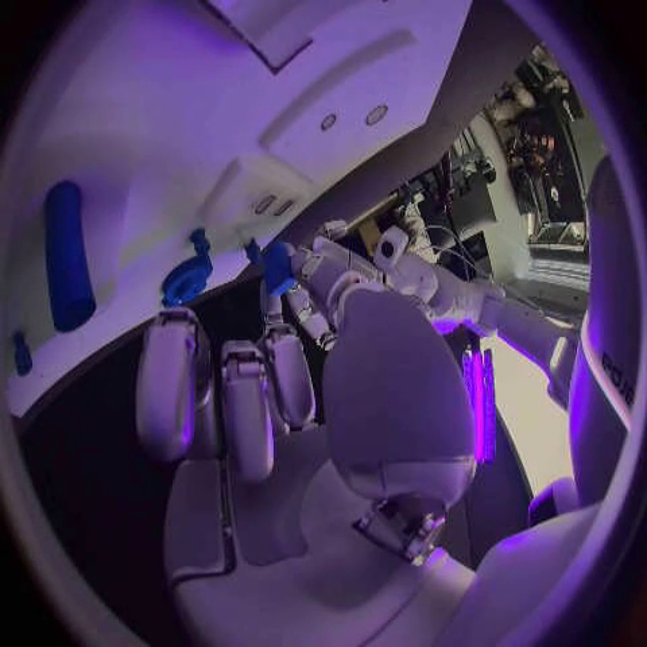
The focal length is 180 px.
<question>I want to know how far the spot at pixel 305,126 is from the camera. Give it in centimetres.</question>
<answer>About 9.2 centimetres from the camera.</answer>
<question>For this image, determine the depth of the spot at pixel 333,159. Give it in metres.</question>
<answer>Its depth is about 0.155 metres.</answer>
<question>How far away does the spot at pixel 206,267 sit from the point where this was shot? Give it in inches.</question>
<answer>That's 7.0 inches.</answer>
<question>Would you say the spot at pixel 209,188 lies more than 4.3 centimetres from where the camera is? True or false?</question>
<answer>True.</answer>
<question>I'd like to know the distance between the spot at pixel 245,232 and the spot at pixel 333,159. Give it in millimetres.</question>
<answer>120 millimetres</answer>
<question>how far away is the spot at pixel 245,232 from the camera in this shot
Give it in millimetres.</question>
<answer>Maybe 199 millimetres.</answer>
